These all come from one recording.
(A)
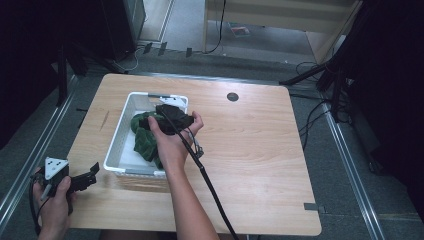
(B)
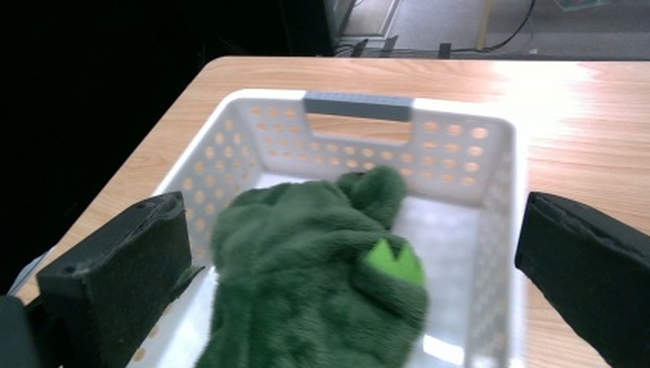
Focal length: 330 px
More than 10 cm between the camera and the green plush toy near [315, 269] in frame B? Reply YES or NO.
YES.
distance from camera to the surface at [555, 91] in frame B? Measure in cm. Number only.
30.8
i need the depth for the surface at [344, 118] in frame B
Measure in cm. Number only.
34.0
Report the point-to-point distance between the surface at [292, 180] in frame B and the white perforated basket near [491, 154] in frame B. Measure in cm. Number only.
16.3
